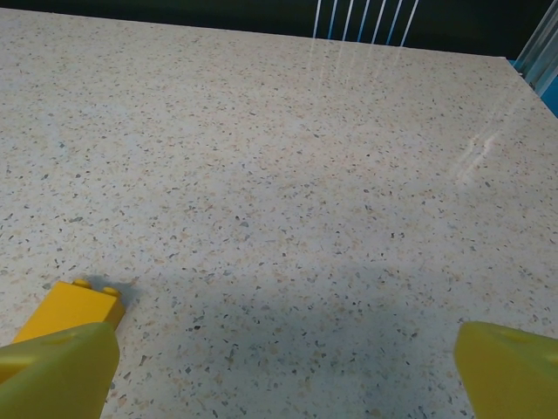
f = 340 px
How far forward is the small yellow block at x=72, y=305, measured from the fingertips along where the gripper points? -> Roughly 53 mm.
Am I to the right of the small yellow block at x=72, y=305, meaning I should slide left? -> Yes.
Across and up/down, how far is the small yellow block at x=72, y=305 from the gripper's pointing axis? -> Left: 97 mm, then down: 35 mm.
